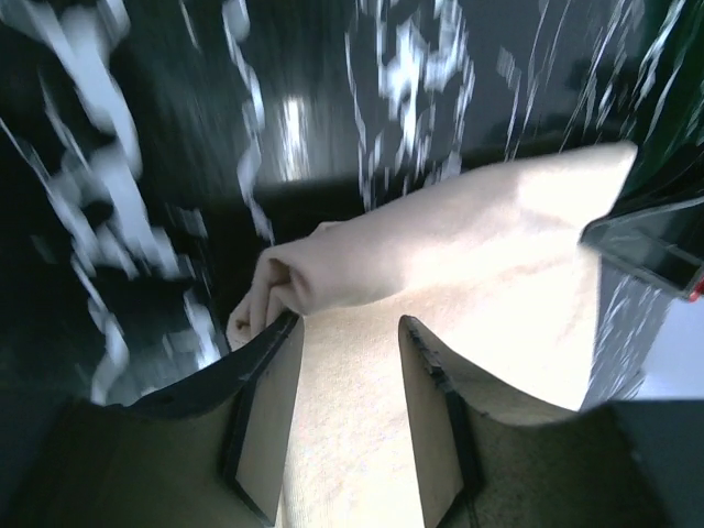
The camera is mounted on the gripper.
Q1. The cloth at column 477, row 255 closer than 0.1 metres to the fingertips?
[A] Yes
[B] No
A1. A

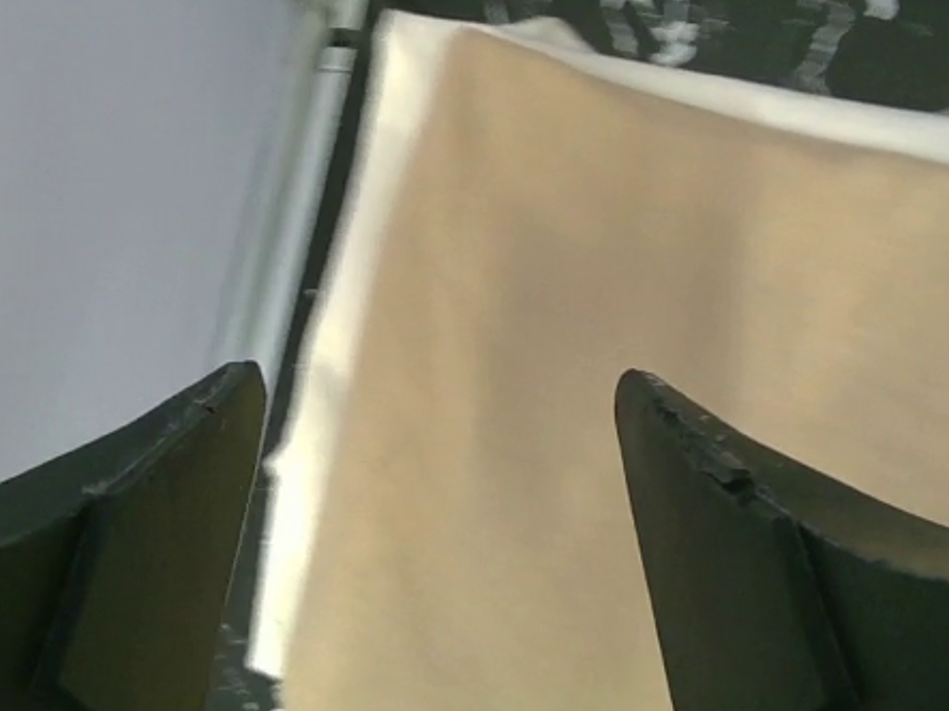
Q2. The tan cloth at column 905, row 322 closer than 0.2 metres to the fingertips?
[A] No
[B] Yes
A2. B

